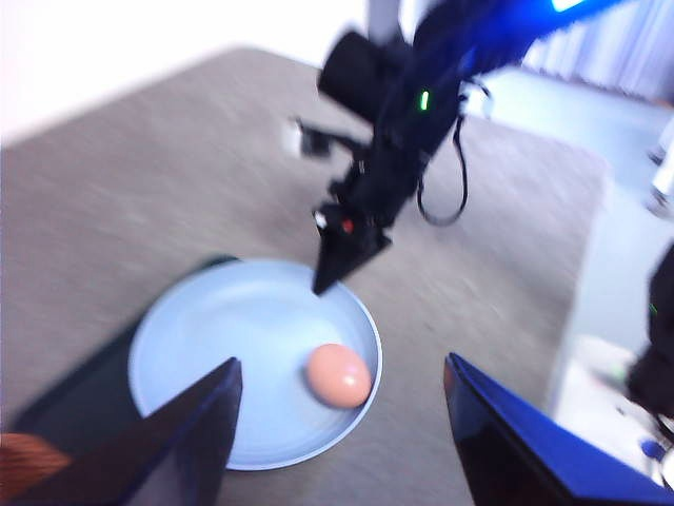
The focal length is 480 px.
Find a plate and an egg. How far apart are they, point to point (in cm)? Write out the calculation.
Plate: pixel (254, 311), depth ≈ 47.5 cm
Egg: pixel (338, 374), depth ≈ 40.0 cm
Difference across the image ≈ 9.6 cm
Depth difference = 47.5 − 40.0 = 7.5 cm
Total distance = √(difference across the image² + depth difference²) = √(9.6² + 7.5²) = 12.2 cm
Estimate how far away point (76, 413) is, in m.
0.399
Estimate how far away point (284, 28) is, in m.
1.166
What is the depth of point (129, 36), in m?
0.818
